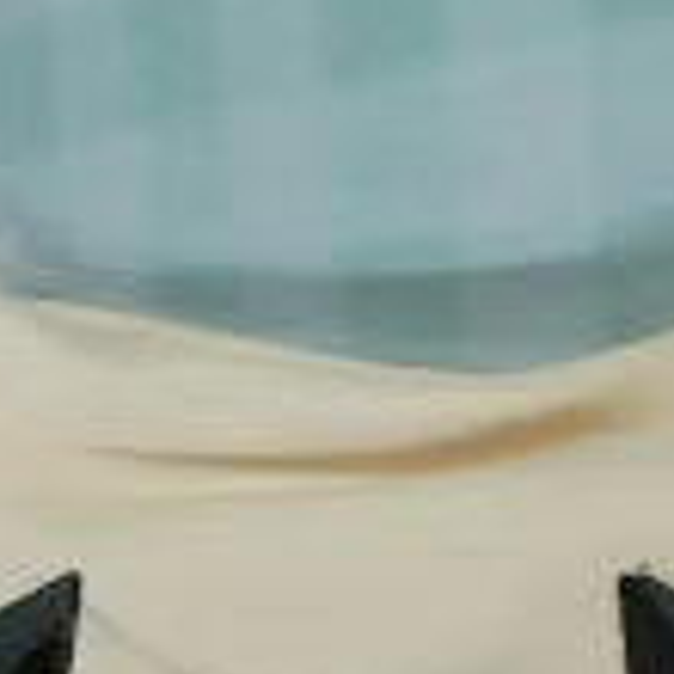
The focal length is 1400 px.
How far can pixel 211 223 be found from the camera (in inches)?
14.93

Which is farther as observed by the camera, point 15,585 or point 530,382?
point 15,585

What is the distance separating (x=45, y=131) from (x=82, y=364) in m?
0.073

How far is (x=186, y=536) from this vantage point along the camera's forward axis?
1.320 ft

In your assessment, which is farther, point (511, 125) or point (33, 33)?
point (33, 33)

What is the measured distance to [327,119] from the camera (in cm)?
33.9

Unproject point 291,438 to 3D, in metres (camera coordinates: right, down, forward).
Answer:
(-0.012, 0.026, 0.357)

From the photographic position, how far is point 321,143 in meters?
0.343

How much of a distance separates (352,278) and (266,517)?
7.4 cm

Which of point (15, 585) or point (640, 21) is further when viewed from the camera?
point (15, 585)

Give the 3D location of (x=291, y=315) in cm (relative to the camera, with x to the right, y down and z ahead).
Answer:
(-1.2, -0.6, 36.5)

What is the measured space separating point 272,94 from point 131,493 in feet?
0.427

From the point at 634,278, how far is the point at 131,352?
16.5 centimetres

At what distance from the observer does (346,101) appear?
0.334m

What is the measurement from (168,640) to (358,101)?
176 mm

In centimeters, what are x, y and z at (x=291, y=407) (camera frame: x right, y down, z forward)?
(-1.2, 1.8, 35.6)

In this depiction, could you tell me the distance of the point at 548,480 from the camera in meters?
0.310

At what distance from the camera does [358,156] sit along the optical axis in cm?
33.5

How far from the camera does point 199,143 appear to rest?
0.375 metres

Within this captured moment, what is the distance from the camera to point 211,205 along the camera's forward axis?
37.8 centimetres

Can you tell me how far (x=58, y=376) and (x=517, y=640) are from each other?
16.7cm
